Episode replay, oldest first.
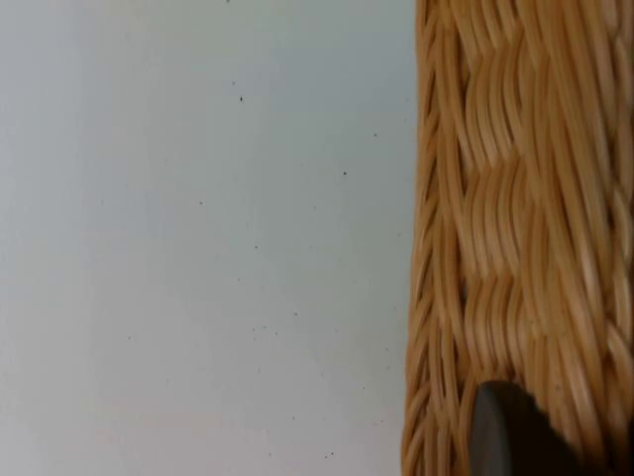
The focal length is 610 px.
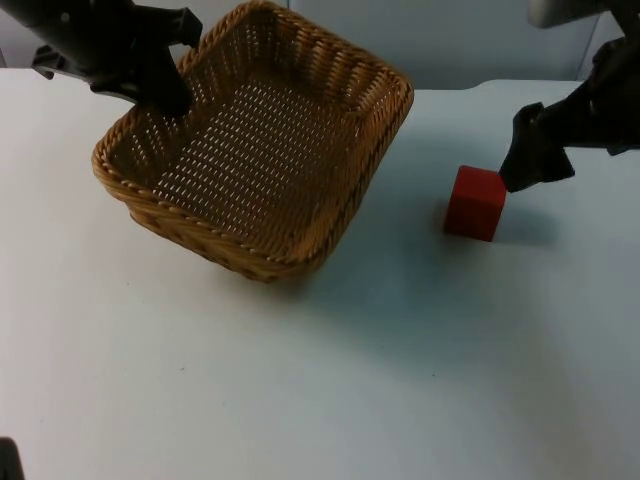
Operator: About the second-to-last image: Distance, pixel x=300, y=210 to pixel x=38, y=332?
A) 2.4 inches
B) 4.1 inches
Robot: B
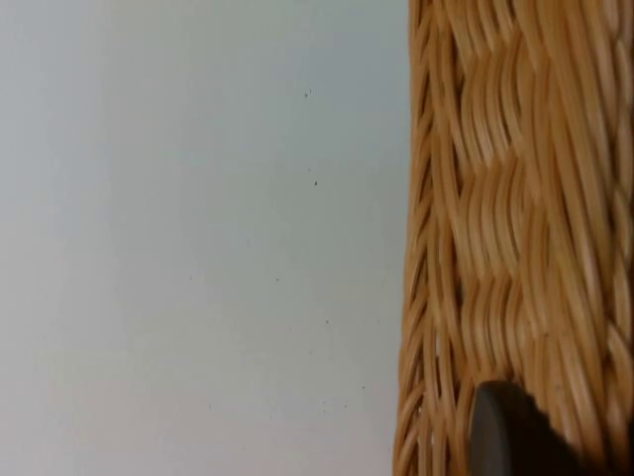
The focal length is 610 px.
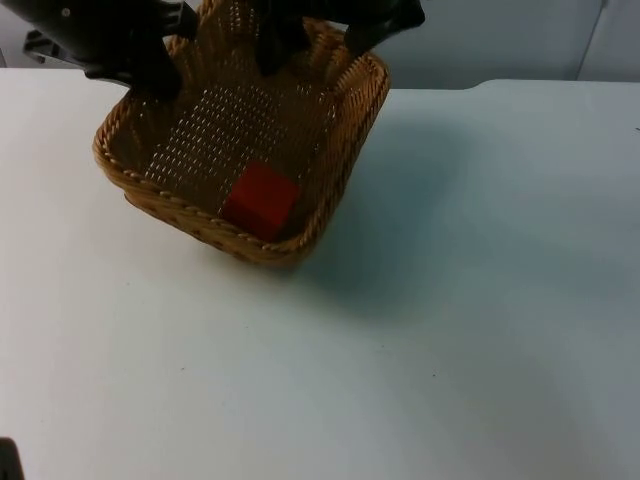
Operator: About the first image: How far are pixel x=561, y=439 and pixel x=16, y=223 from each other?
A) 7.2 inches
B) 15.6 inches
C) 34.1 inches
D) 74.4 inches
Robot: A
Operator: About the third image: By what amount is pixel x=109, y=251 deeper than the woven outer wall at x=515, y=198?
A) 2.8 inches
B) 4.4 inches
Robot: B
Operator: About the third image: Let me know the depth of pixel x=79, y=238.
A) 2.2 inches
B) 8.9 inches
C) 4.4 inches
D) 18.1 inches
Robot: B
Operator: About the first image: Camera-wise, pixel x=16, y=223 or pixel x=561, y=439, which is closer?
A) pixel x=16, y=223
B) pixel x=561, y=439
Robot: B
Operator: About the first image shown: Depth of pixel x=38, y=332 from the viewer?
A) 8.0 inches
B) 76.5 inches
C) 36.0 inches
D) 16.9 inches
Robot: A
